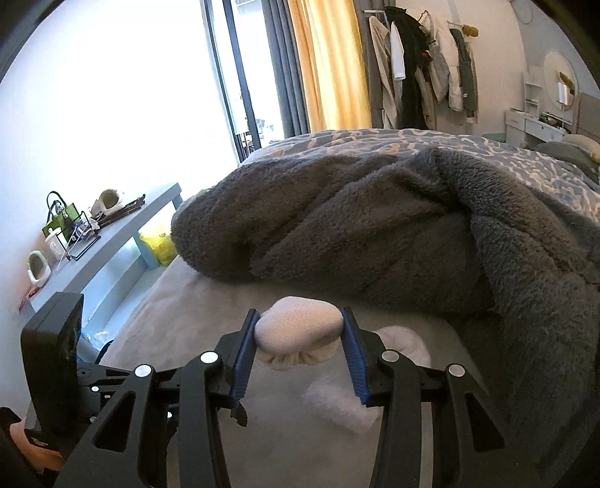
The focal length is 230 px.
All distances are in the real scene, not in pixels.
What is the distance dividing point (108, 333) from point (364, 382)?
49.96 inches

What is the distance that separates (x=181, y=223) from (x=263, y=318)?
202 mm

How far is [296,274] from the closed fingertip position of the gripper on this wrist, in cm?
9.2

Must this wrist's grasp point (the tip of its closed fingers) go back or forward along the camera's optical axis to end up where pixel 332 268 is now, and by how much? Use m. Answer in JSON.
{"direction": "forward", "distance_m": 0.077}

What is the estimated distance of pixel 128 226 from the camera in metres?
0.57

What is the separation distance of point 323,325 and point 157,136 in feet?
5.42

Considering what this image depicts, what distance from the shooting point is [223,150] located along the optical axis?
1989 millimetres

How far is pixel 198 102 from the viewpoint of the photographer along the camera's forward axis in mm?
1521

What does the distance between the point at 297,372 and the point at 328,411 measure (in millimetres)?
54

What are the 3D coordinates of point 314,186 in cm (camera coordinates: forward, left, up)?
(24.6, -1.7, 7.4)

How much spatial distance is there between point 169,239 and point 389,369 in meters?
1.29

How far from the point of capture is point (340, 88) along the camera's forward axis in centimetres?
135.8

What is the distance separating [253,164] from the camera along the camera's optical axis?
10.08 inches

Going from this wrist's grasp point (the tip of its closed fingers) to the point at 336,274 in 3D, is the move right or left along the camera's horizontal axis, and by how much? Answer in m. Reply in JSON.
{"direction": "right", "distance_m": 0.032}

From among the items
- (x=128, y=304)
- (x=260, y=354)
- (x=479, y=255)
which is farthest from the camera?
(x=128, y=304)

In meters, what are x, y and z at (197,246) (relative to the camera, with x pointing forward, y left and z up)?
(0.248, 0.117, 0.008)

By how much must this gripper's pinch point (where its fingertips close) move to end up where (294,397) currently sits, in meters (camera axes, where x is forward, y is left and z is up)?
(0.046, 0.005, -0.090)

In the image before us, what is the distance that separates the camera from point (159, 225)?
1.15m

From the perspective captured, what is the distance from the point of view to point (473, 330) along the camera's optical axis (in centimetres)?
16.9

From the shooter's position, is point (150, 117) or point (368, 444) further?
point (150, 117)

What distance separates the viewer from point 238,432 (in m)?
0.15

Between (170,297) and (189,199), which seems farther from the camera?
(170,297)

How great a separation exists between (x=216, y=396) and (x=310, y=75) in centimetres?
186.9

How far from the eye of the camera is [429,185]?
0.649ft

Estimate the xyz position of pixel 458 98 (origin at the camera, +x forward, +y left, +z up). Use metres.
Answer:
(1.065, -1.134, 1.110)

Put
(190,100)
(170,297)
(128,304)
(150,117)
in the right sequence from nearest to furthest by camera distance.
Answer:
(170,297) → (128,304) → (150,117) → (190,100)
